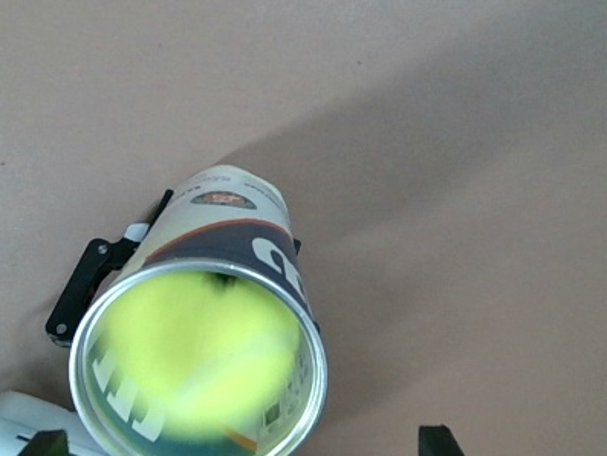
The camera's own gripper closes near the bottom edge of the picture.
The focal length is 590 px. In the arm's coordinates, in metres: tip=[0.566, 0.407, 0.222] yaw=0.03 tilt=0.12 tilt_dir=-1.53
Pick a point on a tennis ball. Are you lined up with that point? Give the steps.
Tennis ball: pixel (205, 342)
Going straight down, the gripper lands at: (252, 368)
Error right in the picture: about -0.016 m
Error up in the picture: about 0.009 m
Picture right, in the arm's axes = (cos(yaw), sin(yaw)) = (cos(0.03), sin(0.03)) = (1.000, 0.030)
Picture up, in the arm's axes = (-sin(yaw), cos(yaw)) = (-0.030, 1.000)
Move = error right * picture right + error up * picture up = -0.016 * (1.000, 0.030) + 0.009 * (-0.030, 1.000) = (-0.016, 0.009) m
Target = tip + move = (0.566, 0.407) + (-0.016, 0.009) = (0.550, 0.416) m
Length of the move = sqrt((-0.016)^2 + 0.009^2) = 0.018 m
Lined up (within 0.02 m)? 0.018 < 0.02, so yes
